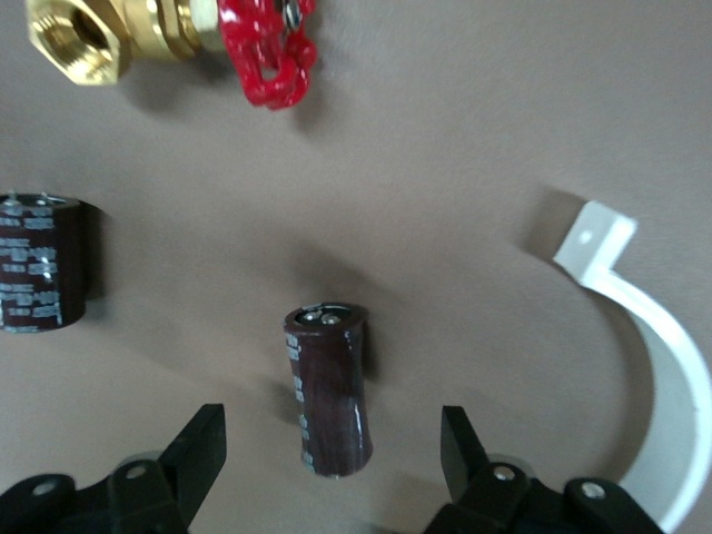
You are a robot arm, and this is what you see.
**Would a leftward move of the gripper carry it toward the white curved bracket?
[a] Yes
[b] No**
[b]

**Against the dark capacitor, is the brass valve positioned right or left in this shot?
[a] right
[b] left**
[b]

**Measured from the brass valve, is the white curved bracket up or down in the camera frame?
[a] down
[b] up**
[a]

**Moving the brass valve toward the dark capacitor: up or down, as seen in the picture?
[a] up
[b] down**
[b]

